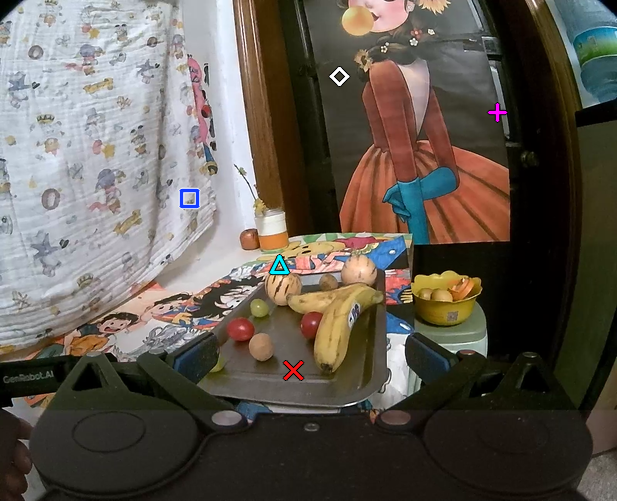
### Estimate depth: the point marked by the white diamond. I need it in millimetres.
822 millimeters

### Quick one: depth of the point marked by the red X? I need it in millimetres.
257 millimeters

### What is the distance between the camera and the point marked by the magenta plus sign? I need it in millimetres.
677 millimeters

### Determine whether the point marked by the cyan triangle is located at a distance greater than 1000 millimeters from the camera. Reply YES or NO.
NO

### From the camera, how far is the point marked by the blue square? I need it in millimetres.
609 millimeters

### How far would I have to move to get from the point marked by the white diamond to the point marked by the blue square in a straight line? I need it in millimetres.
649 millimeters

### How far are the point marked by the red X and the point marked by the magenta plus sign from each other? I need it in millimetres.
938 millimeters

